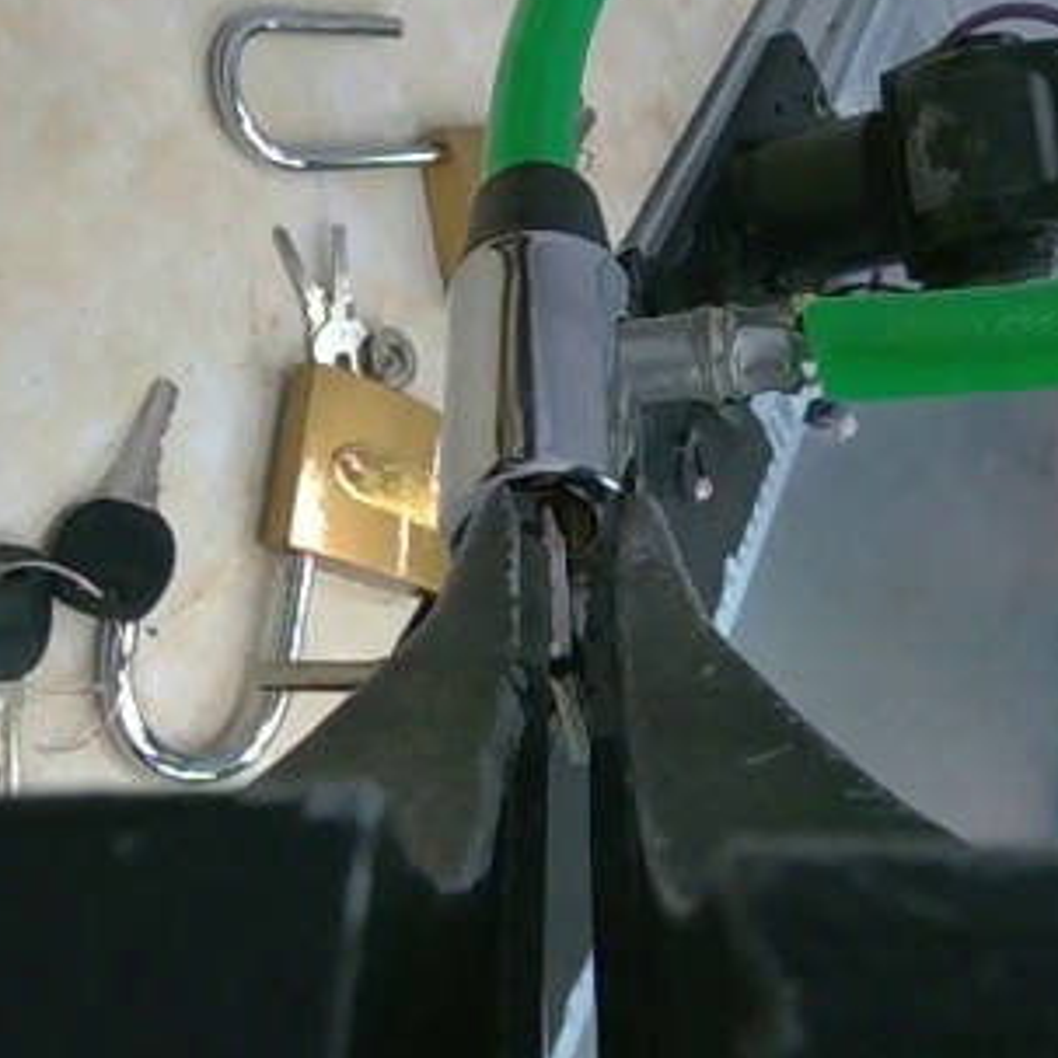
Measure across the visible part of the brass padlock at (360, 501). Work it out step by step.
True size: about 4.9 cm
Endpoints: (345, 563), (388, 390)
Size in the image = sqrt((388 - 345)^2 + (563 - 390)^2) = 178 px
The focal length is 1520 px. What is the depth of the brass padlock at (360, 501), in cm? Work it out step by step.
Distance from the camera = focal length * true size / size in the image = 1520 * 4.9 / 178 = 41.8 cm
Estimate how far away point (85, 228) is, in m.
0.357
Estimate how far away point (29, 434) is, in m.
0.337
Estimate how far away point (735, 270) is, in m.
0.599
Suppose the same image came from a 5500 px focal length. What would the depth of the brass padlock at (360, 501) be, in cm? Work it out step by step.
Distance from the camera = focal length * true size / size in the image = 5500 * 4.9 / 178 = 151.4 cm
